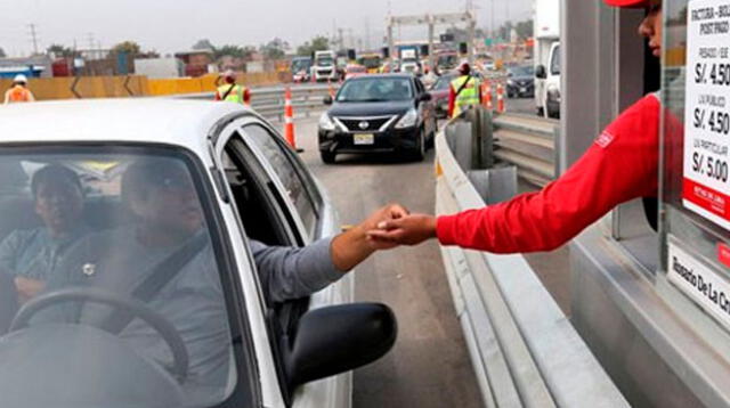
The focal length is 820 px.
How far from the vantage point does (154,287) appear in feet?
7.38

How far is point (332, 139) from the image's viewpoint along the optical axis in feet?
51.6

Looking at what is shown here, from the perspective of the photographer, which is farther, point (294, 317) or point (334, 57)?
point (334, 57)

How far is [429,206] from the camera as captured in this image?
35.0 ft

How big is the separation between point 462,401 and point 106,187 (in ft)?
8.85

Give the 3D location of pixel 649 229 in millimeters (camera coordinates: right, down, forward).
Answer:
(1079, 97, 3119)

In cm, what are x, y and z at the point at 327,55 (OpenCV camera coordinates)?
(-291, -1168, 6456)

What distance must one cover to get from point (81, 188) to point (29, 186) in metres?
0.15

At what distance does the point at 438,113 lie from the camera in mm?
26781

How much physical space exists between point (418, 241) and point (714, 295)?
0.89 meters

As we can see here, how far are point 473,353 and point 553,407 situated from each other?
1.66m

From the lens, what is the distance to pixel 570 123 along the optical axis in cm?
365

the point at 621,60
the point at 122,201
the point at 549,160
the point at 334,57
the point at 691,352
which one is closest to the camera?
the point at 691,352

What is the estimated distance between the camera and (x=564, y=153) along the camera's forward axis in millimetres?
3762

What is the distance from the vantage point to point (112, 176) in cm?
245

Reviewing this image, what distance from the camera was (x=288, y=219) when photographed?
11.2 ft

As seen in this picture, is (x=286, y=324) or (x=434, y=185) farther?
(x=434, y=185)

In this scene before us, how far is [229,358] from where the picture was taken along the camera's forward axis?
206 centimetres

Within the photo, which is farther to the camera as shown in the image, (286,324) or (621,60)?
(621,60)

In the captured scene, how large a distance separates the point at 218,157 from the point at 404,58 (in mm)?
59259

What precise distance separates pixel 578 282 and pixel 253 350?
183cm

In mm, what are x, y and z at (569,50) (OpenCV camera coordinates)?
(898, -673, 3609)

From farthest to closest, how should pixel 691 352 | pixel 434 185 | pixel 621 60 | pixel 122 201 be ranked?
pixel 434 185, pixel 621 60, pixel 122 201, pixel 691 352
